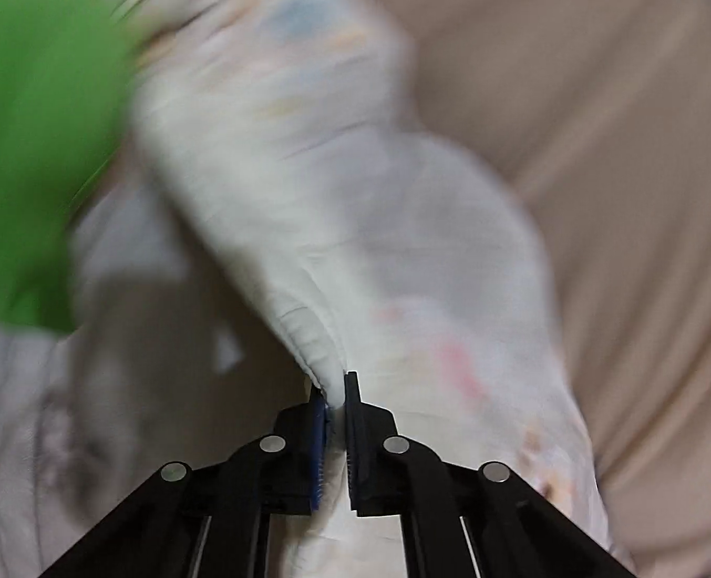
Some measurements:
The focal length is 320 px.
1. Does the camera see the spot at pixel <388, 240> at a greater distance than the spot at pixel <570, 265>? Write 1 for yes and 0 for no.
0
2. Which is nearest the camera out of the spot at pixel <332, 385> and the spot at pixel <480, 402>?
the spot at pixel <332, 385>
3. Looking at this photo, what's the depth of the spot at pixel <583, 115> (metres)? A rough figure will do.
0.28m
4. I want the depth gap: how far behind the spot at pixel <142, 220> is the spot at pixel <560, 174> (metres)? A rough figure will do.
0.18m
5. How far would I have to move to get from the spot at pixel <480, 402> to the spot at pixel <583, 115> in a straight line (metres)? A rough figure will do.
0.37m
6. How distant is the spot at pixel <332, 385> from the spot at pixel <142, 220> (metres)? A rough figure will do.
0.16m
